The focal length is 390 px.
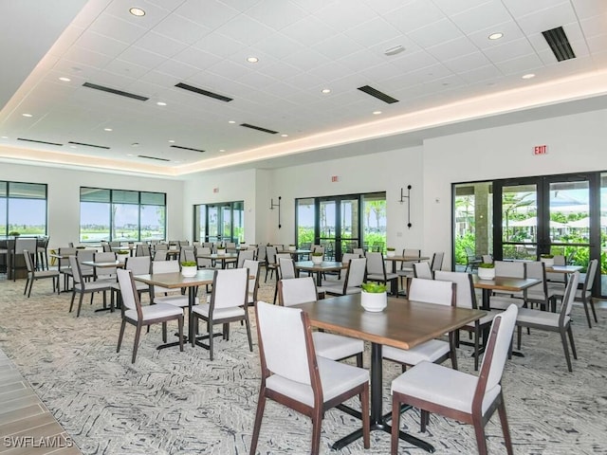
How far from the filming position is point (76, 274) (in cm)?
613

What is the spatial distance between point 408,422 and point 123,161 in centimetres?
1394

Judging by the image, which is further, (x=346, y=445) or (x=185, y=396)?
(x=185, y=396)

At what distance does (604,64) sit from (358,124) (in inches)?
182

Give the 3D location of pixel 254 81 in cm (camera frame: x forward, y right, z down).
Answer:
(640, -80, -240)

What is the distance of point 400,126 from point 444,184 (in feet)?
5.53

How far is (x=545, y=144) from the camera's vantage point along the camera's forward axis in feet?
24.8

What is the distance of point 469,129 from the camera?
8.30m

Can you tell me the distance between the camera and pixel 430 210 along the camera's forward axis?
30.5ft

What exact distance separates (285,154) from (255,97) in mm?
4089

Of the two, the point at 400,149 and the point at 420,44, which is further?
the point at 400,149

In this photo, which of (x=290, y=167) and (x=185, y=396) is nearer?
(x=185, y=396)

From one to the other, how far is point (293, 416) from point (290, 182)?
1105 centimetres

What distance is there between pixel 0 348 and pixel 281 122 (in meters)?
6.54

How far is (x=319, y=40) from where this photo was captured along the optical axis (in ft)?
16.4

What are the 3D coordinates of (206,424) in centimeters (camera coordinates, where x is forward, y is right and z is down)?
(275, -68, 138)

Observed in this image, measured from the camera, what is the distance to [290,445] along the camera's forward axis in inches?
97.8

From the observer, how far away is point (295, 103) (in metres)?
7.56

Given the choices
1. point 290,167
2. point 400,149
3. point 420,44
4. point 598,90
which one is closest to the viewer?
point 420,44

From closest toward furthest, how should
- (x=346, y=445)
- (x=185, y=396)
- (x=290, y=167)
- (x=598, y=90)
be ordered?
(x=346, y=445), (x=185, y=396), (x=598, y=90), (x=290, y=167)

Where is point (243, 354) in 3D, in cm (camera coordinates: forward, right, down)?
(425, -65, 139)

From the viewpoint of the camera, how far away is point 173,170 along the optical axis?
15.6m

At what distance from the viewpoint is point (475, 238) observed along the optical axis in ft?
29.6
